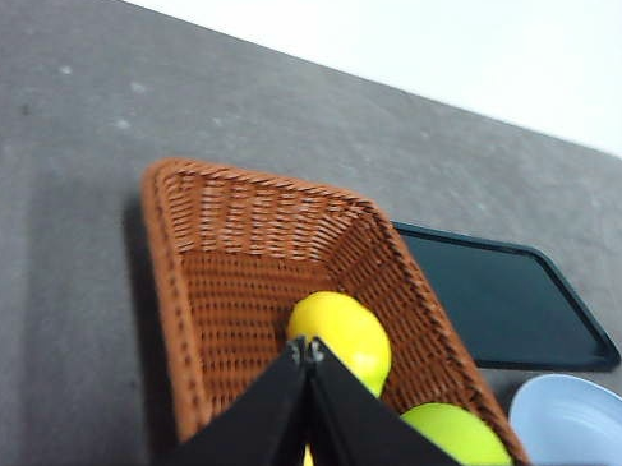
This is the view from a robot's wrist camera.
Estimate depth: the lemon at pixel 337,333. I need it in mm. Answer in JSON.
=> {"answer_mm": 335}
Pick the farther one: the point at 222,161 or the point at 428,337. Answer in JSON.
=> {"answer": "point at 222,161"}
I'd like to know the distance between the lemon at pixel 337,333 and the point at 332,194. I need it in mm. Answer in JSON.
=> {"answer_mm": 145}
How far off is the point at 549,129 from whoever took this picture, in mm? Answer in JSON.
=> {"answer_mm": 1039}
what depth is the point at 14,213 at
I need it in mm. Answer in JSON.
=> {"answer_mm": 380}
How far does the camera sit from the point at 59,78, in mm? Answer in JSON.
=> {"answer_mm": 516}
